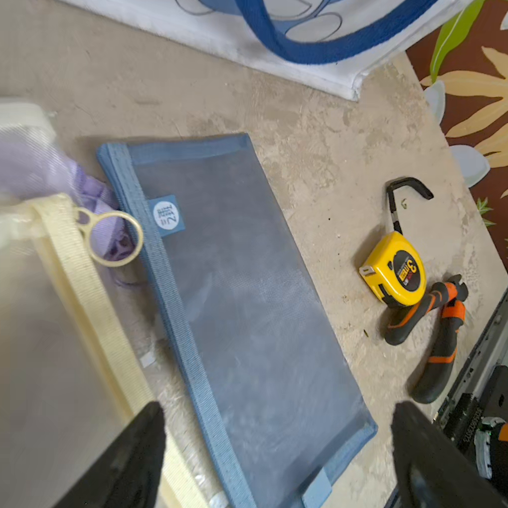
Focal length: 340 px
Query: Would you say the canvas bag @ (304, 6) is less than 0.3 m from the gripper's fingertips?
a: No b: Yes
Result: b: Yes
